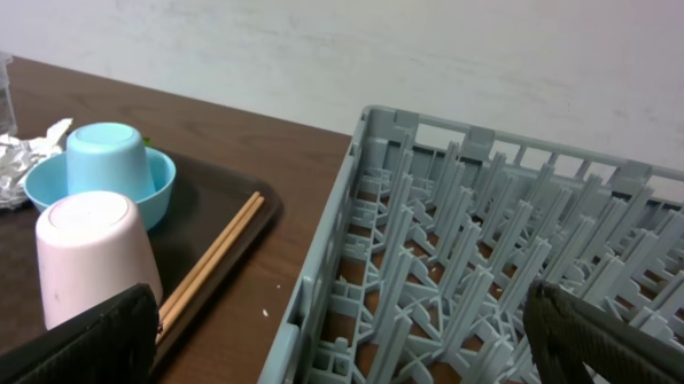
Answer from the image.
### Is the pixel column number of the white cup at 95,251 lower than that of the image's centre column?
yes

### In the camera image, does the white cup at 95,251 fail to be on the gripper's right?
yes

